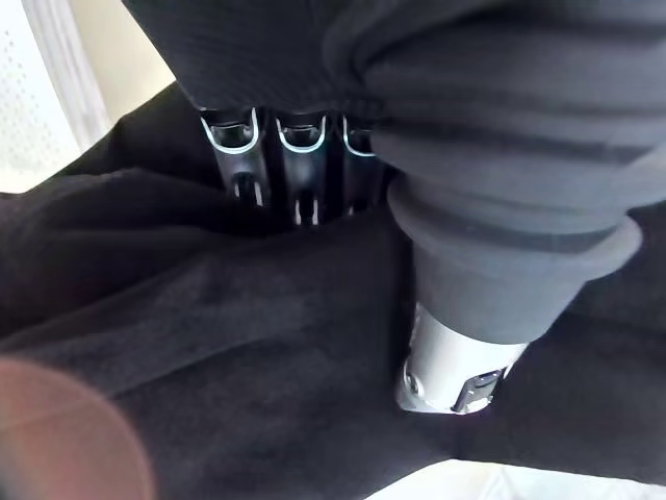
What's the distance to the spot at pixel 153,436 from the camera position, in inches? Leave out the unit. 5.2
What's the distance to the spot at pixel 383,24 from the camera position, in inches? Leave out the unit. 2.4
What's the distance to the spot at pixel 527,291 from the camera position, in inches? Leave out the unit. 3.1
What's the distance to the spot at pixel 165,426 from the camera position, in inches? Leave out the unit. 5.1
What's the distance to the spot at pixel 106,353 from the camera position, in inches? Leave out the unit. 4.6
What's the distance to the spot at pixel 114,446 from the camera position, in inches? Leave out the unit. 5.2
